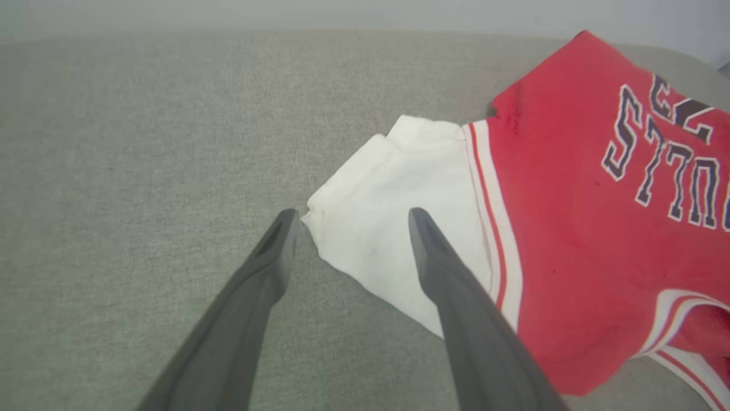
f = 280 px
| estimated 3D distance, the point at <272, 136> to the point at <385, 328> | 147 mm |
| camera range to the point at <385, 328> | 151 mm |
| Euclidean distance the point at <557, 20> to the point at <77, 308> | 733 mm |
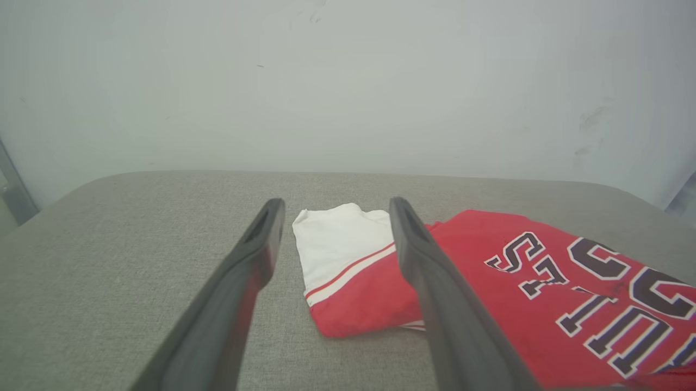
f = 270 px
| estimated 3D distance, the point at <352, 341> to the point at <182, 143> | 590 mm |
| camera range to the point at <182, 143> | 608 mm |
| Euclidean distance the point at <316, 293> to the point at <614, 376> | 221 mm |
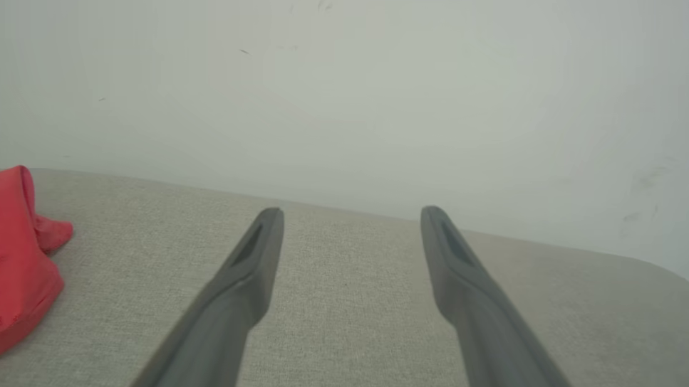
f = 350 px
| estimated 3D distance, the point at <256, 38> to the point at <358, 304> | 429 mm |
| camera range to the point at <35, 208> | 363 mm |
| Euclidean distance the point at <35, 208> to the point at <670, 112> | 1018 mm |
